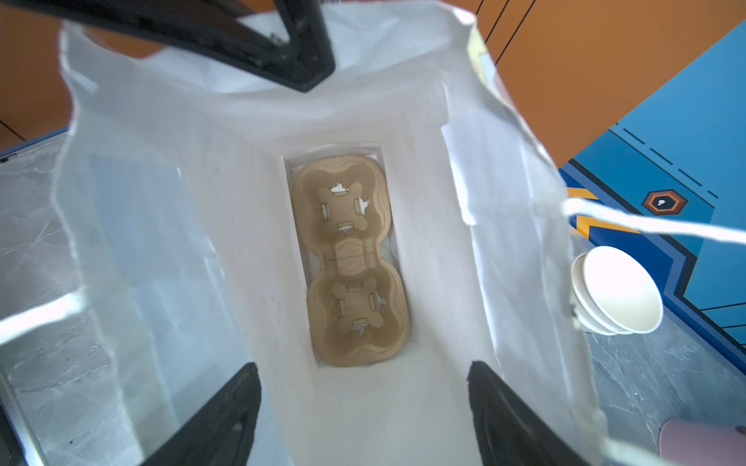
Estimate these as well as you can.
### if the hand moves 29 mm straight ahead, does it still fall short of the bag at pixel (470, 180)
Yes

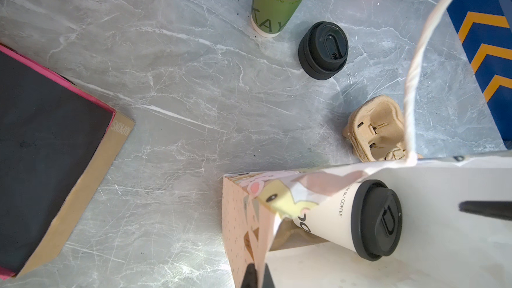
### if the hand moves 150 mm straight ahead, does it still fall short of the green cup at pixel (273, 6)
Yes

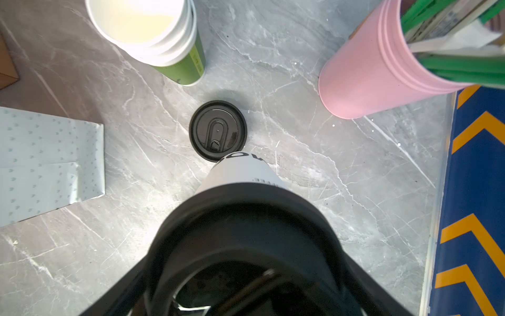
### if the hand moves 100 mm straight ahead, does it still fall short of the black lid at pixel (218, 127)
Yes

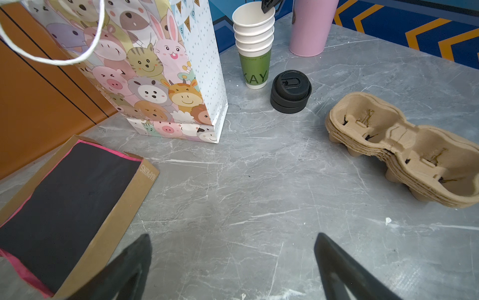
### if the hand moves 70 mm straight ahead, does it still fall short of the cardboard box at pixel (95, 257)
Yes

